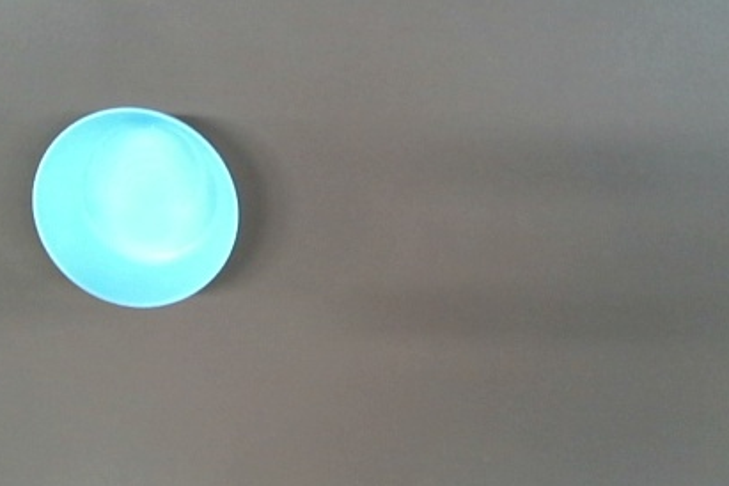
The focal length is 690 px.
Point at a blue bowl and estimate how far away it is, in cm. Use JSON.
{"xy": [137, 208], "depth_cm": 44.3}
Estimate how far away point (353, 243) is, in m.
0.454
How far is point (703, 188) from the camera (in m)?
0.438
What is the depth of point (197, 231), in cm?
44.8
